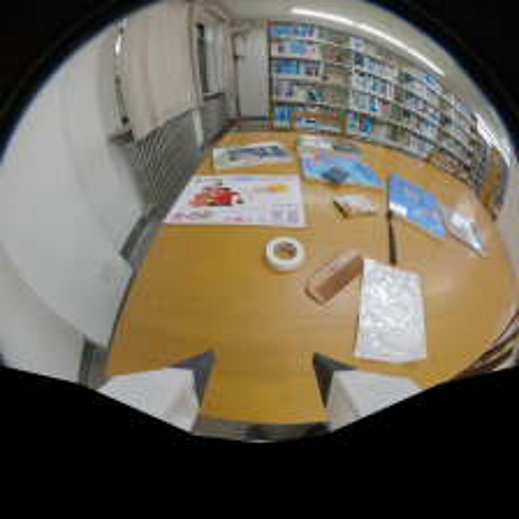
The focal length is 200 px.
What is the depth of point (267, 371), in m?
0.234
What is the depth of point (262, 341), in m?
0.261
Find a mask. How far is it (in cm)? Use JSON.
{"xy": [390, 309], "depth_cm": 27.5}
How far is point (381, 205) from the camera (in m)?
0.460
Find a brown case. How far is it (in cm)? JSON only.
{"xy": [334, 276], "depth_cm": 31.9}
